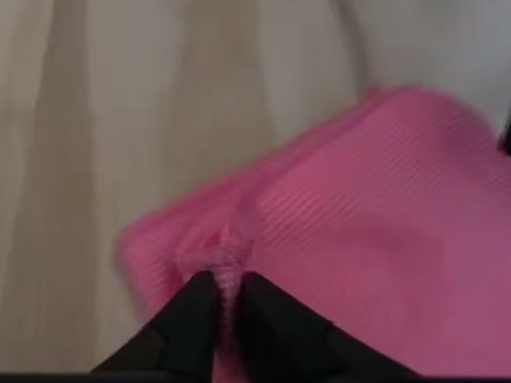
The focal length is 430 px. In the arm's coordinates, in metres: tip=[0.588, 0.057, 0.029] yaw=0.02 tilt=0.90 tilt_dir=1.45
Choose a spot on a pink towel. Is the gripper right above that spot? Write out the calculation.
Pink towel: at (397, 224)
Going straight down, the gripper lands at: (214, 325)
Offset right in the image ~ 0.060 m
Offset up in the image ~ 0.033 m
Image right, in the arm's axes = (cos(yaw), sin(yaw)) = (cos(0.02), sin(0.02)) = (1.000, 0.020)
Image up, in the arm's axes = (-sin(yaw), cos(yaw)) = (-0.020, 1.000)
Move = offset right * image right + offset up * image up = 0.060 * (1.000, 0.020) + 0.033 * (-0.020, 1.000) = (0.059, 0.034) m
New position = tip + move = (0.588, 0.057) + (0.059, 0.034) = (0.647, 0.091) m
Distance to move = sqrt(0.059**2 + 0.034**2) = 0.068 m
Lined up (within 0.02 m)? 0.068 >= 0.02, so no
